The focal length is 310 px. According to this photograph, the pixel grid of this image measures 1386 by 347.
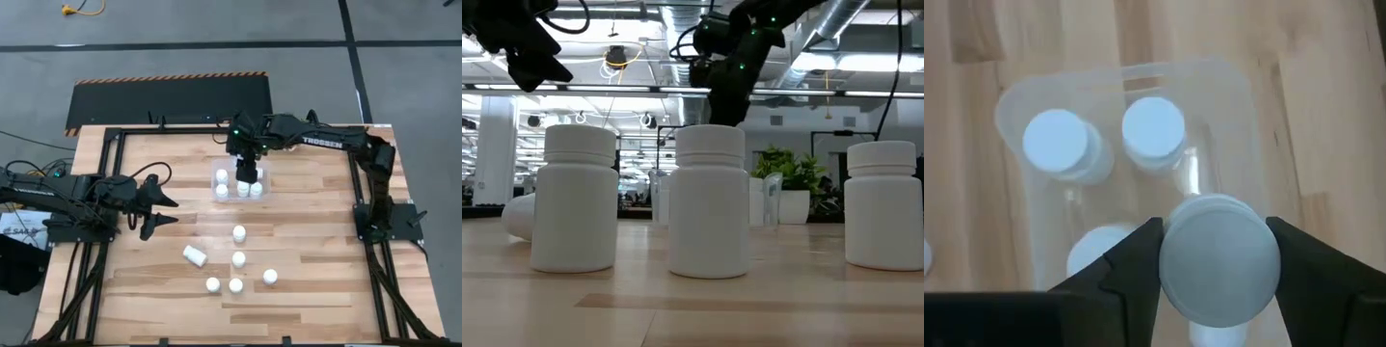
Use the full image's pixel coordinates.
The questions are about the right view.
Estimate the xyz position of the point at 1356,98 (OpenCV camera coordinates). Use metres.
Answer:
(0.172, -0.064, 0.250)

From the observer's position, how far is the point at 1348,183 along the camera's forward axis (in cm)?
24.4

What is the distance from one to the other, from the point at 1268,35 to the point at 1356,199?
0.155m

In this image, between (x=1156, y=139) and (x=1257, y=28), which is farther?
(x=1257, y=28)

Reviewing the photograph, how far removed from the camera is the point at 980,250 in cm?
24.8

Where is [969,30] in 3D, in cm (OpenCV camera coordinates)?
(-14.7, -11.4, 26.4)

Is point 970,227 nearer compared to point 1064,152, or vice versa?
point 1064,152

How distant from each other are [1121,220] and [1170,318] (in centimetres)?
8.3

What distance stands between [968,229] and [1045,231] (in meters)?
0.057

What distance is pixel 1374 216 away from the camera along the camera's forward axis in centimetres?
24.0

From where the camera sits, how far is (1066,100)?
25.7cm

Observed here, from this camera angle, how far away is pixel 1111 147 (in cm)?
24.2

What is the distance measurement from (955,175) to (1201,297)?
23.7cm

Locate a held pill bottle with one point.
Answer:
[1219,259]

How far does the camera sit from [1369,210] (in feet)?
0.791

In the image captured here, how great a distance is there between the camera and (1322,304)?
0.065 metres

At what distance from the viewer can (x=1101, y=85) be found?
25.7 cm
